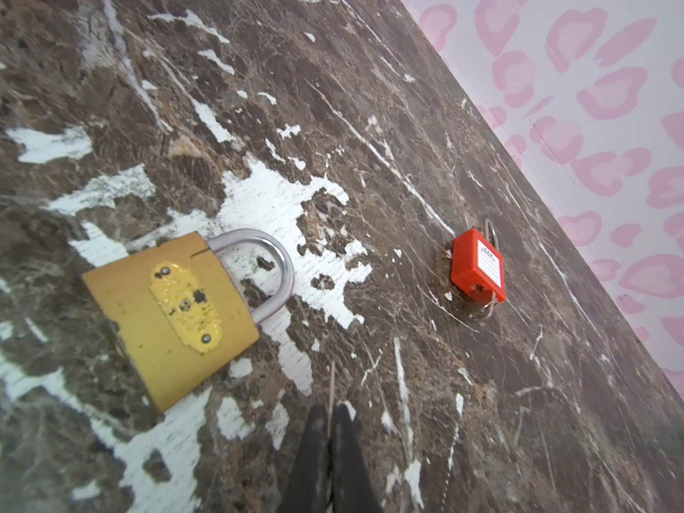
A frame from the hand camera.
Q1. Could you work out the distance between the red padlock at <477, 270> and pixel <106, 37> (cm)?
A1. 25.2

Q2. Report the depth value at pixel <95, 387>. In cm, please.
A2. 8.6

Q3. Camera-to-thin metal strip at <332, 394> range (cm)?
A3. 12.8

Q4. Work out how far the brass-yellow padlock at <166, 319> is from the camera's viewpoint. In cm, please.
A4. 9.0

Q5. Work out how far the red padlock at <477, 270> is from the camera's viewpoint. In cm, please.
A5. 21.4

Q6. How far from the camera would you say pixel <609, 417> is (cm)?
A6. 30.3

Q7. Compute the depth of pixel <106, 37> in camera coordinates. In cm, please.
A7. 13.3

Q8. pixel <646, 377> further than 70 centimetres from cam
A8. no

